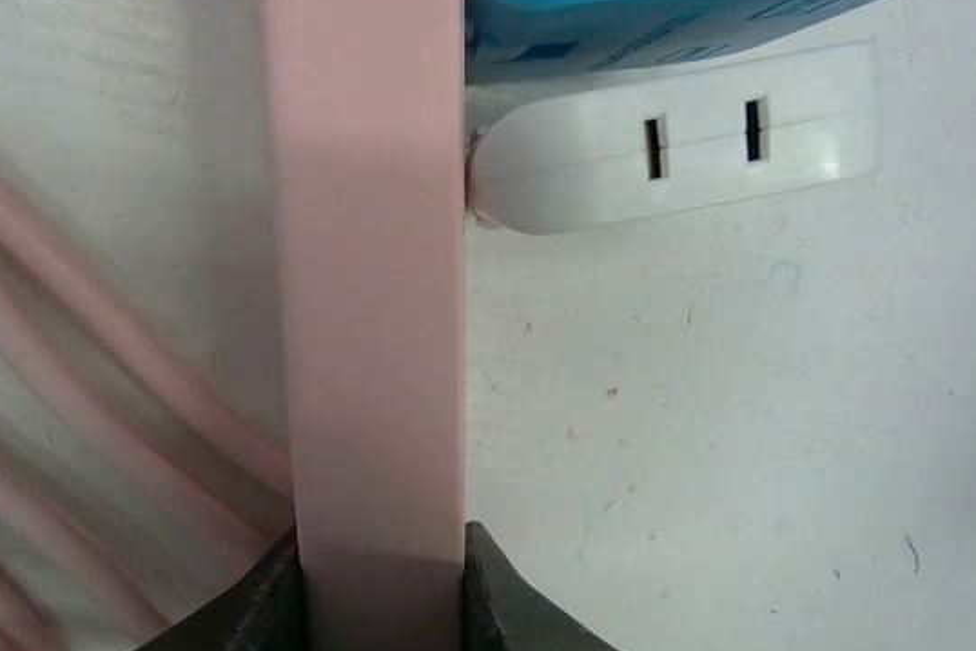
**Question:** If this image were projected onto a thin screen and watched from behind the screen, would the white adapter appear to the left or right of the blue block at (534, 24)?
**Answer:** left

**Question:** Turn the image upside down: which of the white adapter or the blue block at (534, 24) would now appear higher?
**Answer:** the white adapter

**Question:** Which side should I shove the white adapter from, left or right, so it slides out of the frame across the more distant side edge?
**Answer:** right

